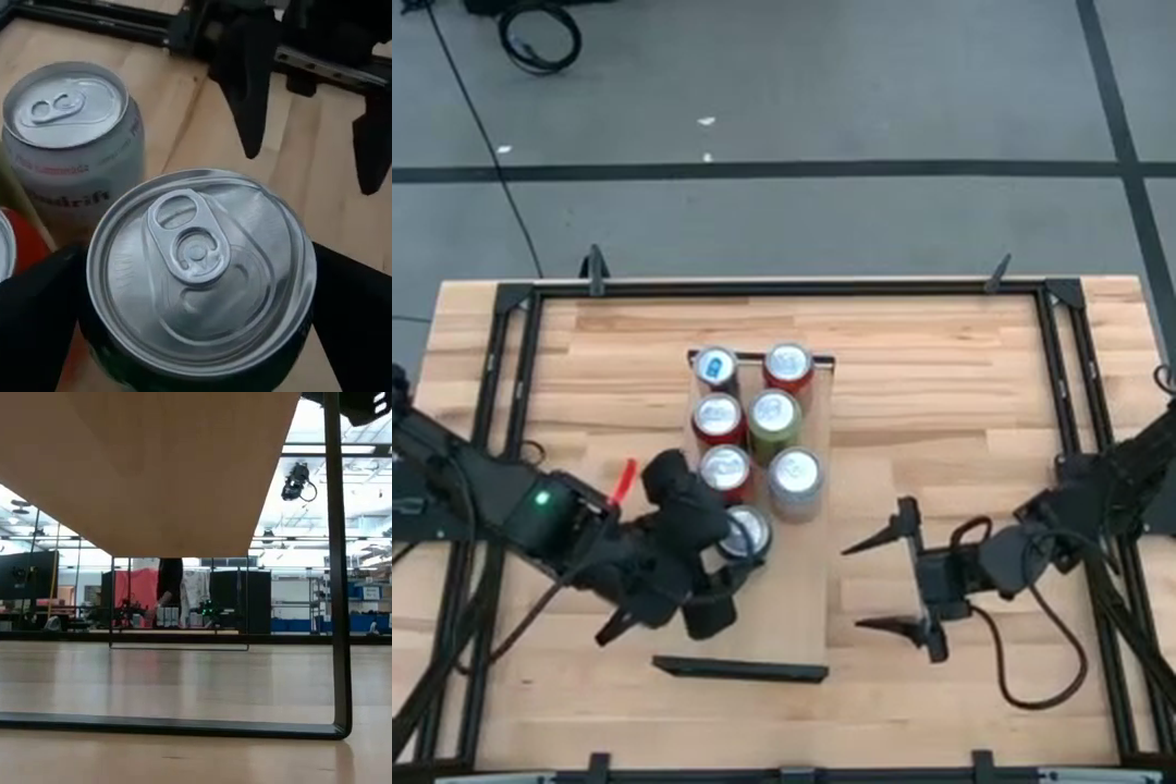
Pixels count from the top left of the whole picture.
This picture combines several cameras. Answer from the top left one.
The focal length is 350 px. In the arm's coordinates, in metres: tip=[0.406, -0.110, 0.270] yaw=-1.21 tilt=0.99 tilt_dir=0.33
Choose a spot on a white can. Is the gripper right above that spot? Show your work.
White can: pixel (76, 142)
Going straight down, the gripper lands at: (192, 260)
Gap right in the image ≈ -0.044 m
Gap up in the image ≈ 0.052 m
Image right, in the arm's axes = (cos(yaw), sin(yaw)) = (cos(-1.21), sin(-1.21)) = (0.353, -0.936)
Image up, in the arm's axes = (-sin(yaw), cos(yaw)) = (0.936, 0.353)
Move = gap right × image right + gap up × image up = -0.044 × (0.353, -0.936) + 0.052 × (0.936, 0.353) = (0.033, 0.060) m
New position = tip + move = (0.406, -0.110) + (0.033, 0.060) = (0.439, -0.050) m
Distance to move = √(0.033² + 0.060²) = 0.068 m
Lined up (within 0.02 m)? 0.068 ≥ 0.02, so no
